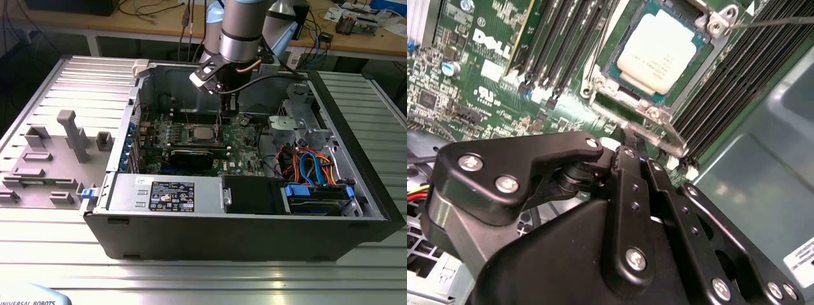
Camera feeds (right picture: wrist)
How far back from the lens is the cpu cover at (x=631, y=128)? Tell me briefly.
15.9 centimeters.
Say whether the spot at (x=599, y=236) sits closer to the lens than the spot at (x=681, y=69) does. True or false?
True.
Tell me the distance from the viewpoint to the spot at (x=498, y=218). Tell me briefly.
I'd say 6.6 centimeters.
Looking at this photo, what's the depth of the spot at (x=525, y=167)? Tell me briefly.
7.8 centimeters from the camera.
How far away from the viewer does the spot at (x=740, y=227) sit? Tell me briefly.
16.2 centimeters or so.
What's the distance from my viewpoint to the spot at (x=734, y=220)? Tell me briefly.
The camera is 16.9 centimeters from the spot at (x=734, y=220).
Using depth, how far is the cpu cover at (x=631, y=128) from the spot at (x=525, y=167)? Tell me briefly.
They're about 9.2 centimeters apart.
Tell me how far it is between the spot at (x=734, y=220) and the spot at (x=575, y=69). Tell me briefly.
Roughly 15.2 centimeters in a straight line.
